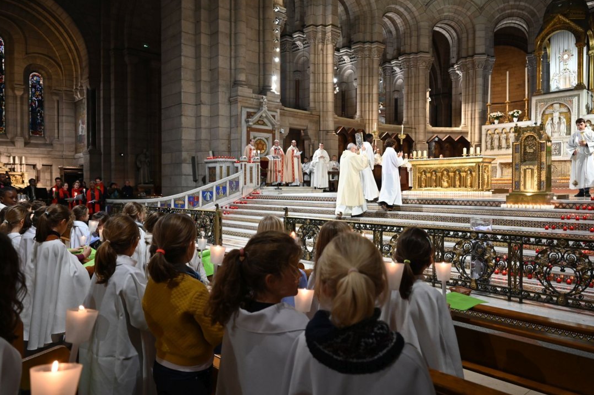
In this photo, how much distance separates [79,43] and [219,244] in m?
21.6

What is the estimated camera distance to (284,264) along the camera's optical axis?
168cm

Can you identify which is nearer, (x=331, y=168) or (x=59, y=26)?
(x=331, y=168)

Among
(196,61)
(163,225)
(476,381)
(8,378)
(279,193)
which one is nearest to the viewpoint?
(8,378)

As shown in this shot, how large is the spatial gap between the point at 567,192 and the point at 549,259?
33.2 ft

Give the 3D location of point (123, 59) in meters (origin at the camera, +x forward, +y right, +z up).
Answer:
(22.92, -9.34, 7.44)

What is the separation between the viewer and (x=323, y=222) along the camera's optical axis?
20.9 ft

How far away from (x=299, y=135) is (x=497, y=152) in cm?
902

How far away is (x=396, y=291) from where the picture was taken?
7.79 feet

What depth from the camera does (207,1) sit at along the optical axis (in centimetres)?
1691

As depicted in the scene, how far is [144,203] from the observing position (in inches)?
541

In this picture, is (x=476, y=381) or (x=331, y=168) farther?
(x=331, y=168)

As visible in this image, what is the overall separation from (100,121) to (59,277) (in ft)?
72.5

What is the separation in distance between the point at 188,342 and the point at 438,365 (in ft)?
4.20

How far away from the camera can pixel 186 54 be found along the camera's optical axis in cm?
1670

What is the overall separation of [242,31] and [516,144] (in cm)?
1139

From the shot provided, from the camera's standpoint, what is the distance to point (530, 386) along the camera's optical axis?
2.50 meters

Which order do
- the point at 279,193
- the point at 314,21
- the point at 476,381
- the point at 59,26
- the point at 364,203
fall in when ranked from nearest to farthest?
the point at 476,381
the point at 364,203
the point at 279,193
the point at 314,21
the point at 59,26

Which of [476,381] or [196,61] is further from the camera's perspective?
[196,61]

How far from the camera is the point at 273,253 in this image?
1.68m

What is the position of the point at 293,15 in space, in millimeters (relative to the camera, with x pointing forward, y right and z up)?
(21764, -195, 9335)

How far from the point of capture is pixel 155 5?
22.7 metres

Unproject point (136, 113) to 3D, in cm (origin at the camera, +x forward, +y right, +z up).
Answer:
(2292, -863, 454)
